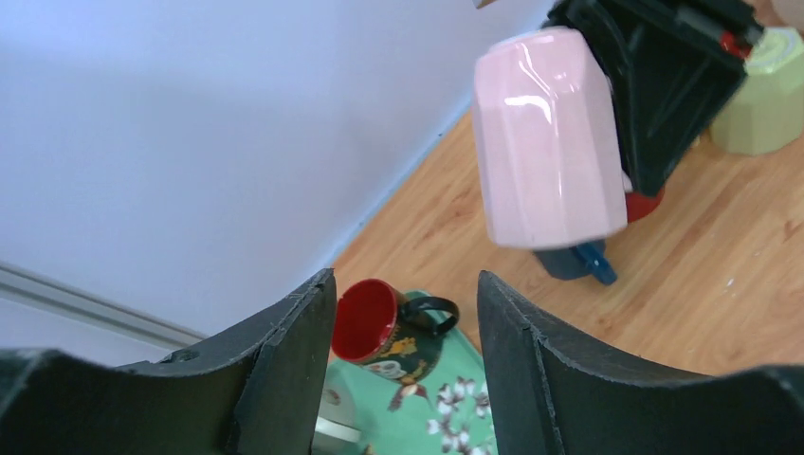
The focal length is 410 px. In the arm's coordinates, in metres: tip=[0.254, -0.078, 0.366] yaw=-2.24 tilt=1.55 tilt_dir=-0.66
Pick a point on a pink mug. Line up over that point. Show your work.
Pink mug: pixel (551, 142)
Spot straight below the gripper: (623, 438)
Gap right in the image ≈ 0.055 m, ignoring height (the point only appears left of the landing spot because of the viewpoint)
Gap up in the image ≈ 0.090 m
Image right, in the arm's axes = (cos(yaw), sin(yaw)) = (cos(-2.24), sin(-2.24)) = (-0.620, -0.784)
Image up, in the arm's axes = (-sin(yaw), cos(yaw)) = (0.784, -0.620)
Move = gap right × image right + gap up × image up = 0.055 × (-0.620, -0.784) + 0.090 × (0.784, -0.620) = (0.036, -0.099) m
Goal = tip + move = (0.254, -0.078) + (0.036, -0.099) = (0.290, -0.177) m
Length of the move = √(0.036² + (-0.099)²) = 0.105 m
Lined up before moving (within 0.02 m)? 0.105 ≥ 0.02, so no
